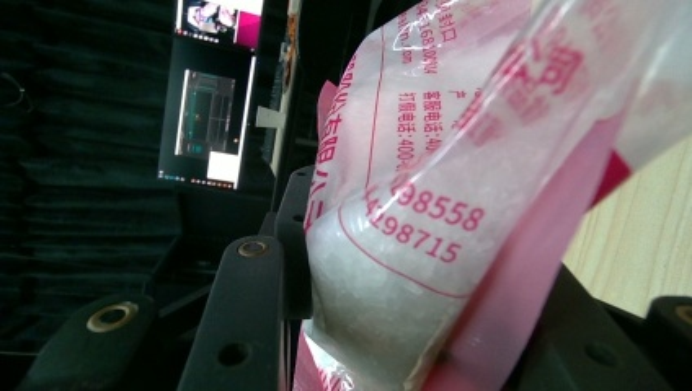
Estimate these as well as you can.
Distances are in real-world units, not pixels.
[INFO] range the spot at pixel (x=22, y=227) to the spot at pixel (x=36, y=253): 0.15 meters.
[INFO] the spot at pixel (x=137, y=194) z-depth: 1.88 meters.
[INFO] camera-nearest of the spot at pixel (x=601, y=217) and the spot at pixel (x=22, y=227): The spot at pixel (x=601, y=217).
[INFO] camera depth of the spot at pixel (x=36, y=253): 1.86 meters.
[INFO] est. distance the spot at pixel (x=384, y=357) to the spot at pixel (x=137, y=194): 2.12 meters.
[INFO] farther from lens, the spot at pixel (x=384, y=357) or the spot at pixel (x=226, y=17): The spot at pixel (x=226, y=17).
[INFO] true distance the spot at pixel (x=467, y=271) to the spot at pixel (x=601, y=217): 0.22 meters.
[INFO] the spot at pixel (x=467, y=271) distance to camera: 0.06 meters.
